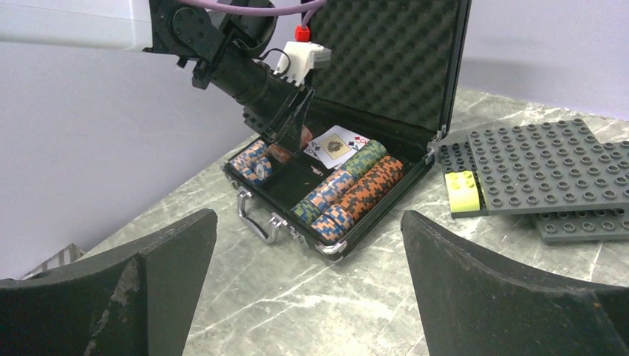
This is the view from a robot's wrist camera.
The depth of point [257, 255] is 44.3 cm.
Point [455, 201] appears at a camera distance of 37.7 cm.
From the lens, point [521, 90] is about 50.1 cm away.
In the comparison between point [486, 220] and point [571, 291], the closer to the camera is point [571, 291].
